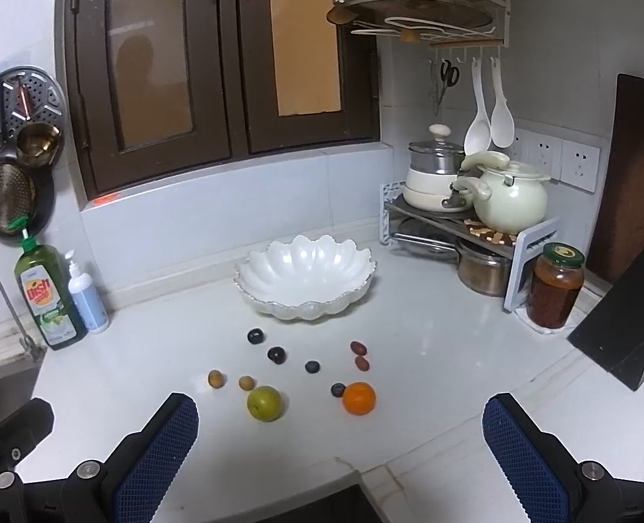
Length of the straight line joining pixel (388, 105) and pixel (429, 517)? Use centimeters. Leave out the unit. 89.0
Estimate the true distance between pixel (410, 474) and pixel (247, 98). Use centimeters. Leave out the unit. 80.2
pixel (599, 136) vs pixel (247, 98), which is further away pixel (247, 98)
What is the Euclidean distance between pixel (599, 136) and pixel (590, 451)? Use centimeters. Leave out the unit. 54.4
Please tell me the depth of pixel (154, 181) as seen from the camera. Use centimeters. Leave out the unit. 72.7
